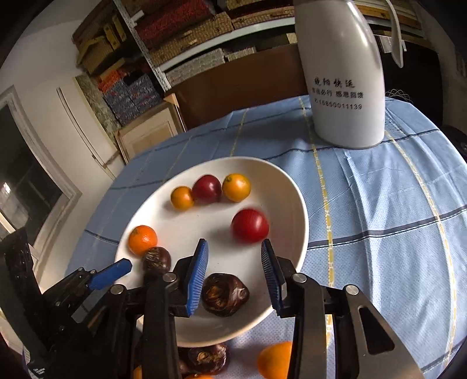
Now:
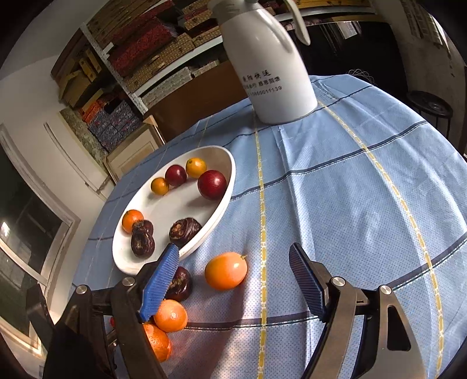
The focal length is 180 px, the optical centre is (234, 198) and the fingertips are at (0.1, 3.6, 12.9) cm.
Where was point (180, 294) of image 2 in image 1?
[216, 371]
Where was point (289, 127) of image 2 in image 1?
[357, 157]
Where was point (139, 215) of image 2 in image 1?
[153, 237]
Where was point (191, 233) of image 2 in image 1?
[235, 303]
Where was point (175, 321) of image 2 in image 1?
out of view
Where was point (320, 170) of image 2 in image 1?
[397, 237]
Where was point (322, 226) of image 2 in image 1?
[390, 312]
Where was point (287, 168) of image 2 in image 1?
[364, 224]
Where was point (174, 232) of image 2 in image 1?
[210, 299]
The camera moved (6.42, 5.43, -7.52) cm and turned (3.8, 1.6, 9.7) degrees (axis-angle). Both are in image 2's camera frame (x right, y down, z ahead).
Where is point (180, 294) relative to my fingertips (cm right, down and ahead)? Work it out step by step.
In image 1: (216, 371)
Lens distortion: too large to triangulate
Depth by eye: about 16.4 cm
Right of the camera: about -5.7 cm
Down from the camera: about 10.1 cm
Offset = (right, down, depth) - fingertips = (-5.7, 10.1, 16.4) - (0.1, 3.6, 12.9) = (-5.8, 6.5, 3.5) cm
Is that point where the fingertips would close? no
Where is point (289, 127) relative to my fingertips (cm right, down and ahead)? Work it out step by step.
In image 1: (357, 157)
Lens distortion: too large to triangulate
Depth by eye: about 30.3 cm
Right of the camera: about 10.1 cm
Down from the camera: about -13.2 cm
Offset = (right, down, depth) - fingertips = (10.1, -13.2, 30.3) - (0.1, 3.6, 12.9) = (10.0, -16.8, 17.4) cm
Is that point where the fingertips would close? no
